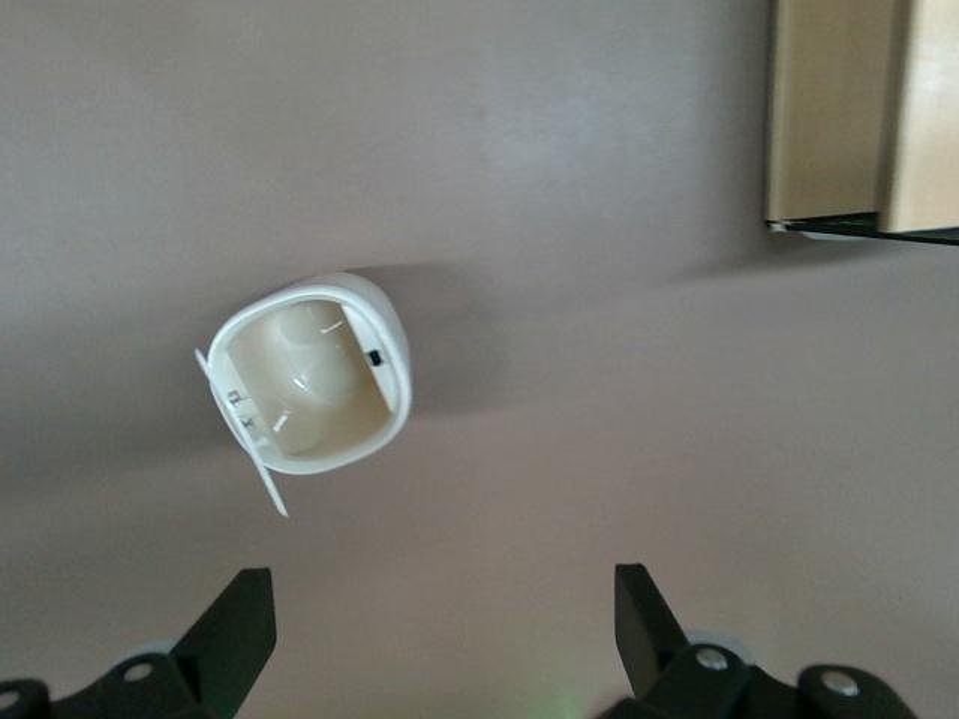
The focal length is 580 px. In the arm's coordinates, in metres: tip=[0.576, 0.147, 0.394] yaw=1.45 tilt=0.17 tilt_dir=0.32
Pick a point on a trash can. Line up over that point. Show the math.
Trash can: at (309, 391)
Where the gripper would land: (445, 301)
Gap right in the picture: about -0.126 m
Gap up in the picture: about -0.073 m
Picture right, in the arm's axes = (cos(yaw), sin(yaw)) = (cos(1.45), sin(1.45)) = (0.121, 0.993)
Picture up, in the arm's axes = (-sin(yaw), cos(yaw)) = (-0.993, 0.121)
Move = gap right * picture right + gap up * picture up = -0.126 * (0.121, 0.993) + (-0.073) * (-0.993, 0.121) = (0.057, -0.134) m
New position = tip + move = (0.576, 0.147) + (0.057, -0.134) = (0.633, 0.013) m
Length of the move = sqrt(0.057^2 + (-0.134)^2) = 0.146 m
Lined up before moving (within 0.02 m)? 0.146 >= 0.02, so no
